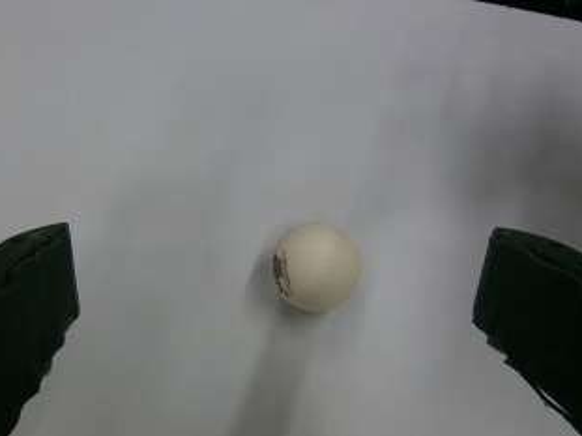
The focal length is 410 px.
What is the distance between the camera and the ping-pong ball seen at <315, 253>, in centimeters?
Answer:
17
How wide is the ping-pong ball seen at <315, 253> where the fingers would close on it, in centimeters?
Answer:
4
